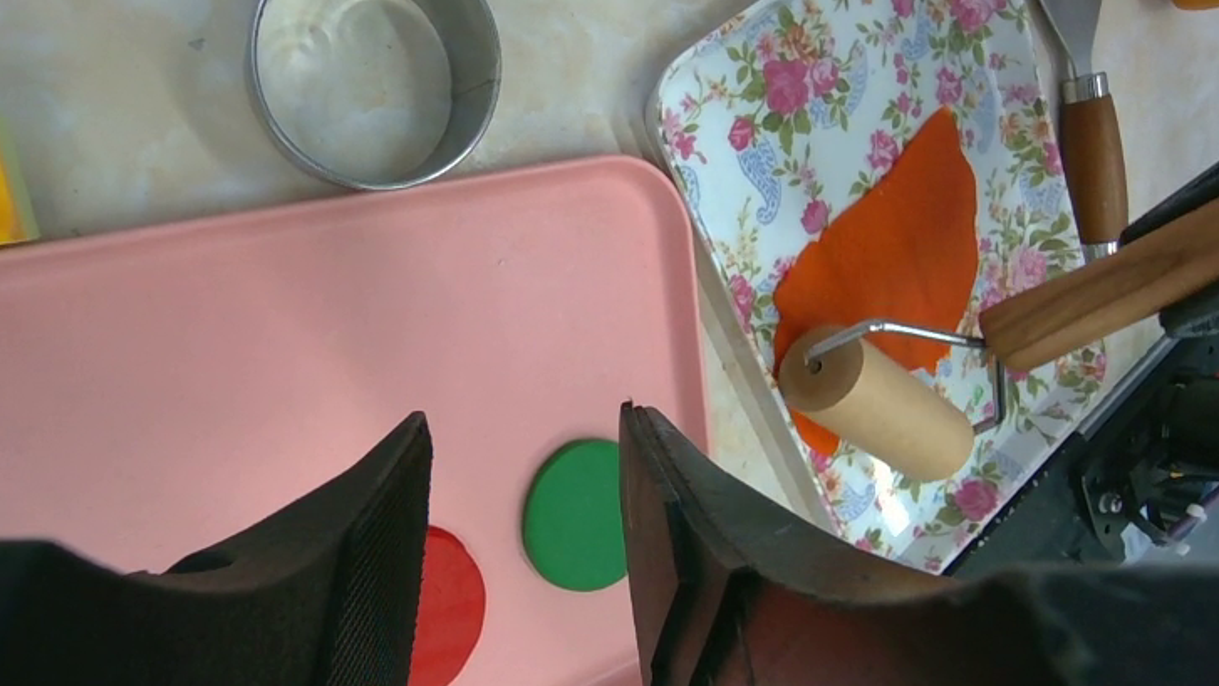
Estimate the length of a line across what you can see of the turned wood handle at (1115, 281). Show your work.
Actual span ≈ 2.5 cm
Opposite edges: (1104, 258), (1134, 322)
Span in pixels = √((1134 − 1104)² + (322 − 258)²) = 71 px
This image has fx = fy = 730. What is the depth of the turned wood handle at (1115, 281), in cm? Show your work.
Depth = focal length × actual span ÷ span in pixels = 730 × 2.5 ÷ 71 = 25.7 cm
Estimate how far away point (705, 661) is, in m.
0.090
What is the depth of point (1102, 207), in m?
0.384
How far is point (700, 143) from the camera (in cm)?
28.7
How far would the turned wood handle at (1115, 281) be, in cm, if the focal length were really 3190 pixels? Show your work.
Depth = focal length × actual span ÷ span in pixels = 3190 × 2.5 ÷ 71 = 112.3 cm
